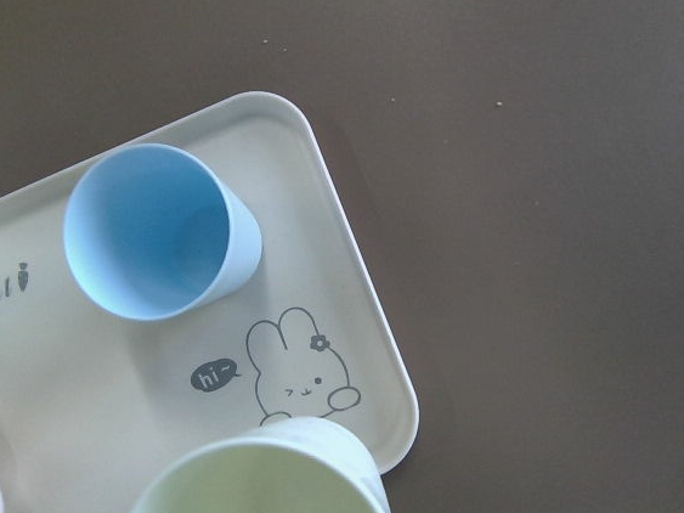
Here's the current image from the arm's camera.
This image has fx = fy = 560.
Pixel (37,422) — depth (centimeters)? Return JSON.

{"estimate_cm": 33.2}

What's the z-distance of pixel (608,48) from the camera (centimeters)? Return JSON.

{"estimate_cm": 30.2}

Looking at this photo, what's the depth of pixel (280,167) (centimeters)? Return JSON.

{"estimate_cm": 32.1}

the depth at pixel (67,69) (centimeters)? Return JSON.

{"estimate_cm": 34.4}

